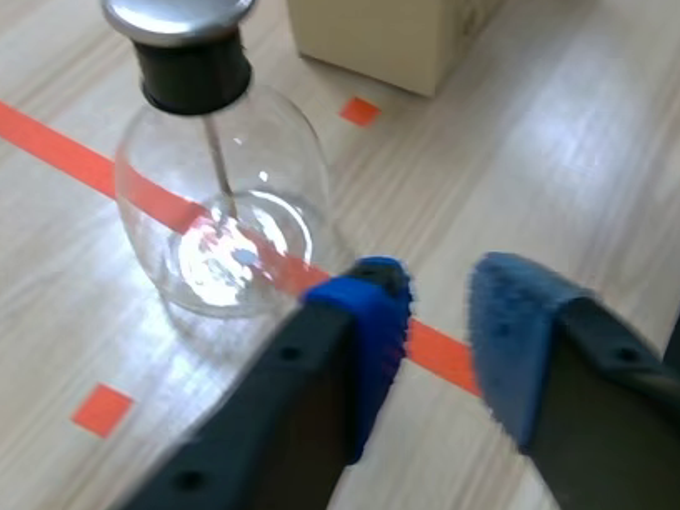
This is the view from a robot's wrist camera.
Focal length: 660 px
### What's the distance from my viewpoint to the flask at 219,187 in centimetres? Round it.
26

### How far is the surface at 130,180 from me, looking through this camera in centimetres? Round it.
27

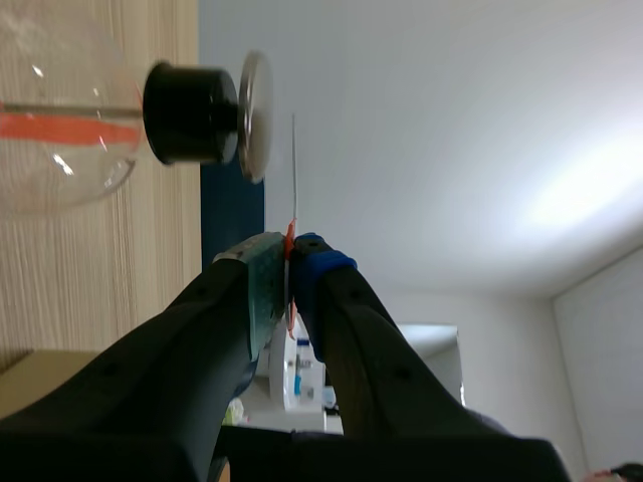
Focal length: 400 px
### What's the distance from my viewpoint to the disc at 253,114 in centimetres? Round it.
13

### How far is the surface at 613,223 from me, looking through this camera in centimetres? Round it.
182

